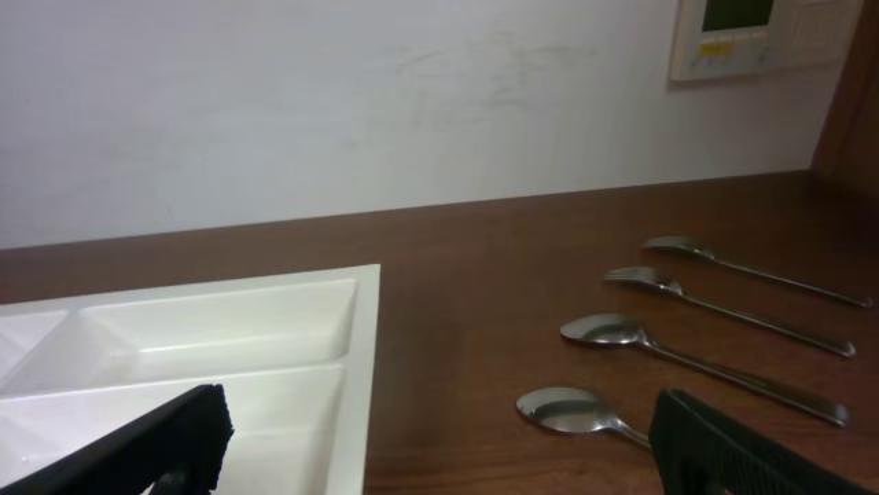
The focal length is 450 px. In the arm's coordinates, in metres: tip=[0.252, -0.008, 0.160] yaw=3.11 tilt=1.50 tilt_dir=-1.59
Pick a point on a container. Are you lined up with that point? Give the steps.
Container: pixel (360, 385)
Where the gripper would land if lowered straight down: below the picture
Gap right in the picture: about -0.058 m
Gap up in the picture: about 0.128 m
Picture right, in the arm's axes = (cos(yaw), sin(yaw)) = (cos(3.11), sin(3.11)) = (-1.000, 0.032)
Picture up, in the arm's axes = (-sin(yaw), cos(yaw)) = (-0.032, -1.000)
Move = gap right * picture right + gap up * picture up = -0.058 * (-1.000, 0.032) + 0.128 * (-0.032, -1.000) = (0.054, -0.130) m
Target = tip + move = (0.252, -0.008) + (0.054, -0.130) = (0.306, -0.138) m
Length of the move = sqrt(0.054^2 + (-0.130)^2) = 0.141 m
Lined up (within 0.02 m)? 0.141 >= 0.02, so no
